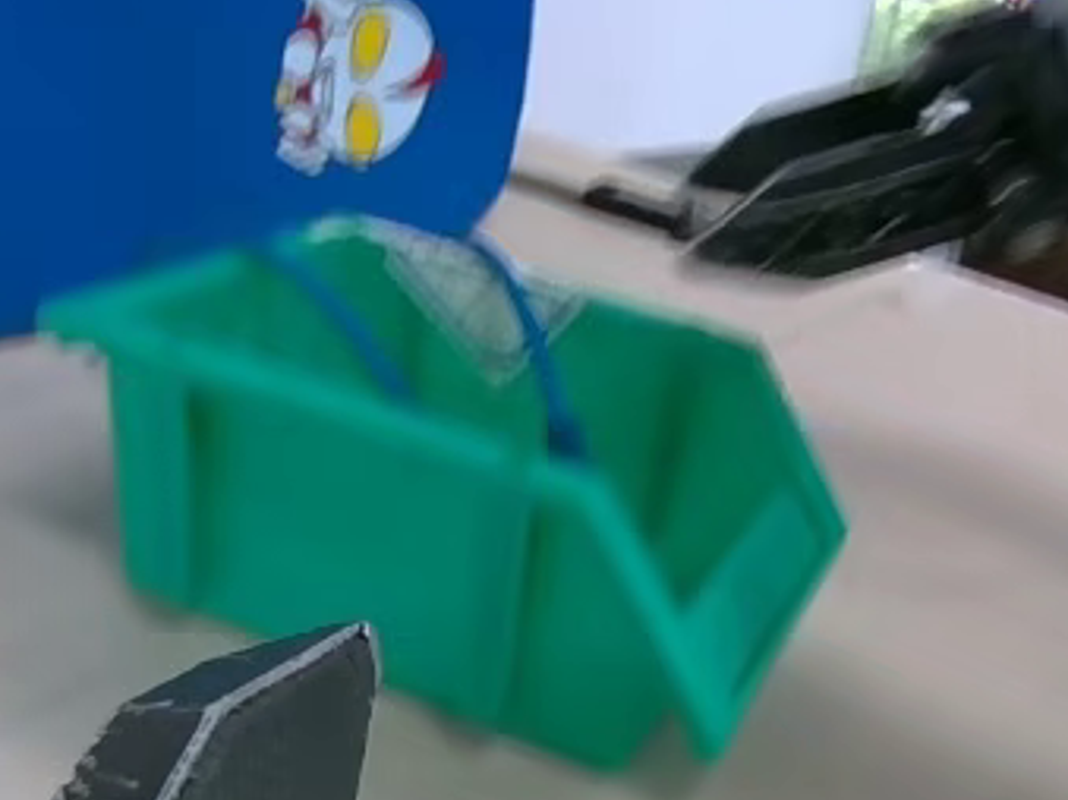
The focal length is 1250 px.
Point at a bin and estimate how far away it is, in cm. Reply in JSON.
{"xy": [445, 537], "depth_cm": 25.8}
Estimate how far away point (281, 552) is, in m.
0.281
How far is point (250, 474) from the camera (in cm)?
27.2
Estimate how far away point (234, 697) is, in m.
0.075
